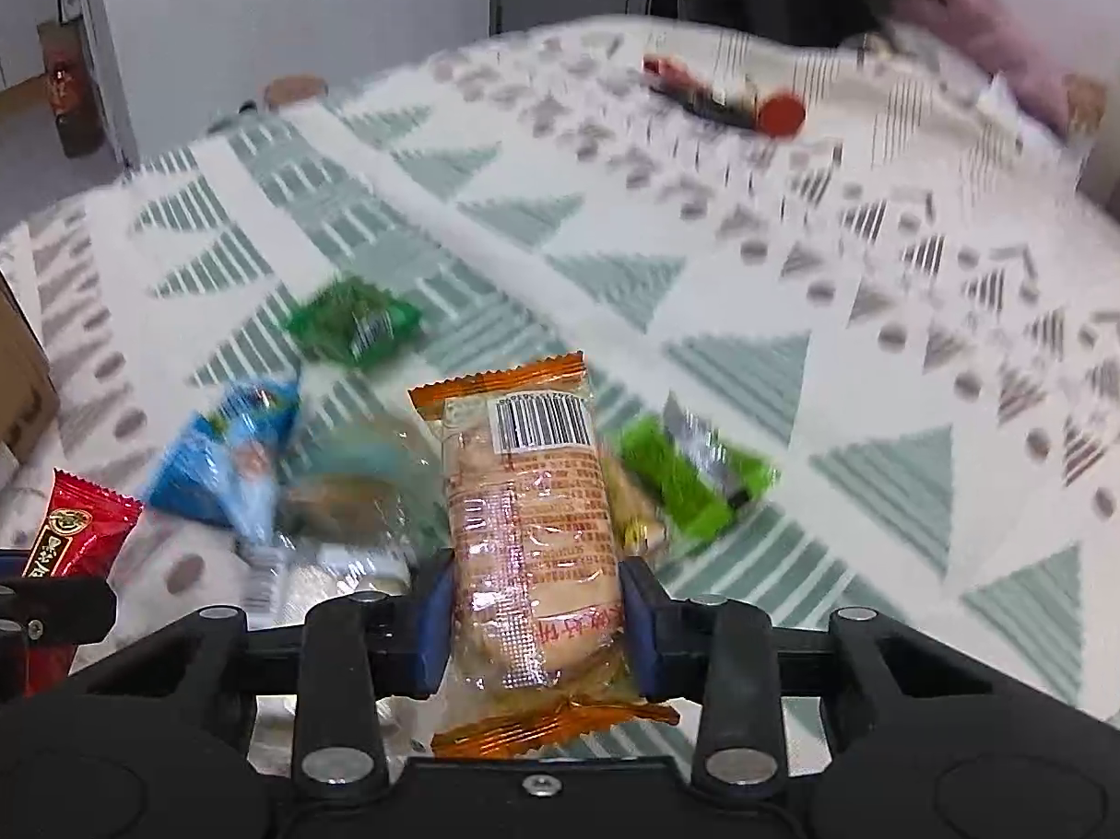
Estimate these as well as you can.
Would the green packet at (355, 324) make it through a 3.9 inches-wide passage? yes
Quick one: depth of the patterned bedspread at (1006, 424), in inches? 10.8 inches
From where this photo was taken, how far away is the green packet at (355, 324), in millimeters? 292 millimeters
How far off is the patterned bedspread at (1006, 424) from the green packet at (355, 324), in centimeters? 30.7 centimeters
